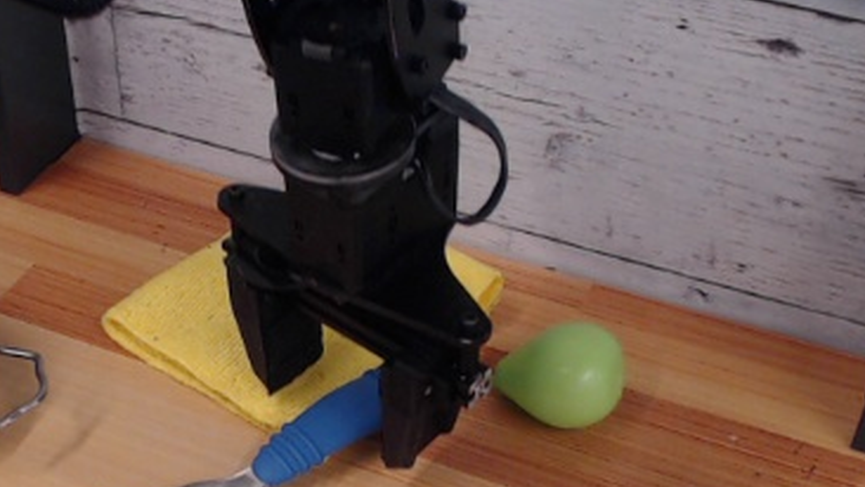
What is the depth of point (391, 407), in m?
0.43
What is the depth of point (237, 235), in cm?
45.5
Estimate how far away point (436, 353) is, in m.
0.41
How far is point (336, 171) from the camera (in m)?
0.38
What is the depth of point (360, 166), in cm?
38.0
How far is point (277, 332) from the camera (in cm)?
46.4
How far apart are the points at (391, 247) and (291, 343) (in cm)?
7.2
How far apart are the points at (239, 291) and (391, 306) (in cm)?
6.2
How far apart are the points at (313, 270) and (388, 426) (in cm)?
5.4
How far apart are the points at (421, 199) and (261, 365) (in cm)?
8.9
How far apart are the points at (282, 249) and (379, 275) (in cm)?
3.3
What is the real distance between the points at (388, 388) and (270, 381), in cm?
6.4
